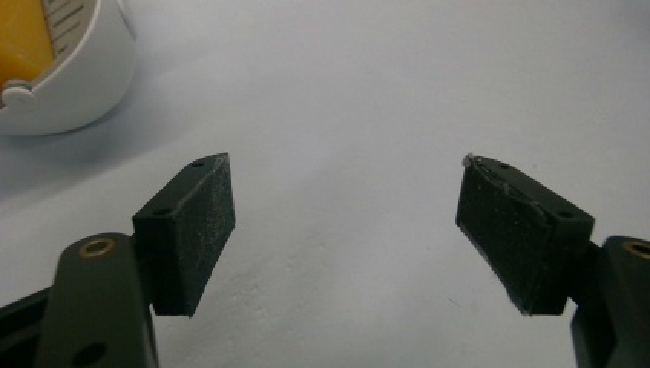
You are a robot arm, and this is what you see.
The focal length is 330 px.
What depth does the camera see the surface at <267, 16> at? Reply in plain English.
Depth: 228 millimeters.
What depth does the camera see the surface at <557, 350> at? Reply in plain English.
Depth: 160 millimeters.
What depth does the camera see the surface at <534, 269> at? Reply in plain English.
Depth: 77 millimeters.
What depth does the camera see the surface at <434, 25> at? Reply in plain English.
Depth: 253 millimeters.
